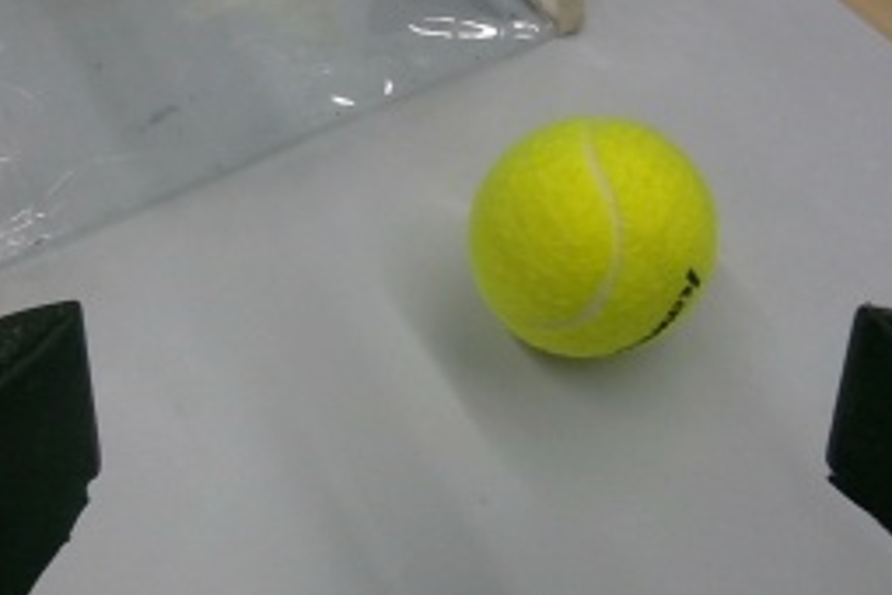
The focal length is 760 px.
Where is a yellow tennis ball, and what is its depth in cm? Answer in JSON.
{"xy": [592, 208], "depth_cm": 18.3}
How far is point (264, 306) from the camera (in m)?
0.238
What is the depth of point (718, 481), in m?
0.212
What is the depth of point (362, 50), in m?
0.293
